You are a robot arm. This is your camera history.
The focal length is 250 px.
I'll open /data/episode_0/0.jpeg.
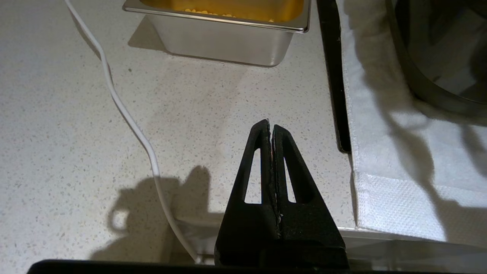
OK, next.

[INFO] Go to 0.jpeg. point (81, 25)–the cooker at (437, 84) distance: 56.5cm
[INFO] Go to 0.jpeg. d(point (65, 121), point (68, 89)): 5.9cm
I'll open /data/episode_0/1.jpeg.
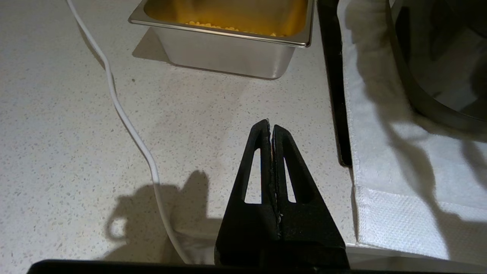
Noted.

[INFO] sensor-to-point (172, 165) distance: 31.4cm
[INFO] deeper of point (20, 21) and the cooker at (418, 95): point (20, 21)
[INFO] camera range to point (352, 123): 36.3cm
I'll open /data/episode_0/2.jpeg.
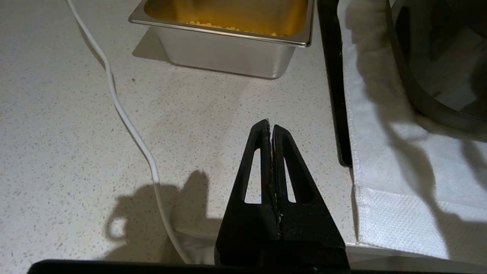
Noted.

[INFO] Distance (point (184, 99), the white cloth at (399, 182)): 31.9cm
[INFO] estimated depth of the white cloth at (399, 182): 31.5cm
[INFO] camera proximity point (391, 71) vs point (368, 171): point (368, 171)
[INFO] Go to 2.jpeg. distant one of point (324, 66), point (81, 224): point (324, 66)
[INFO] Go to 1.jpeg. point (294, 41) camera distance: 32.0cm
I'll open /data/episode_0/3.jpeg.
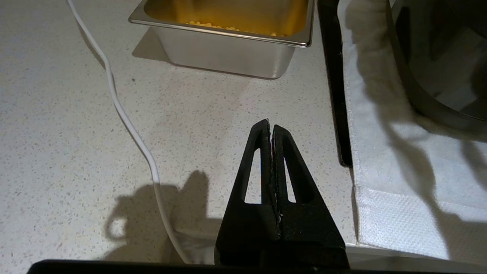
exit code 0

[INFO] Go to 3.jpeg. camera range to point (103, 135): 33.2cm
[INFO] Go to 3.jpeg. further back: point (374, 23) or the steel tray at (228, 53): point (374, 23)
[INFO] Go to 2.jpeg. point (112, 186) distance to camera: 29.5cm
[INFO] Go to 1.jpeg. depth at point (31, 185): 29.3cm
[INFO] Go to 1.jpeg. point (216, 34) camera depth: 32.6cm
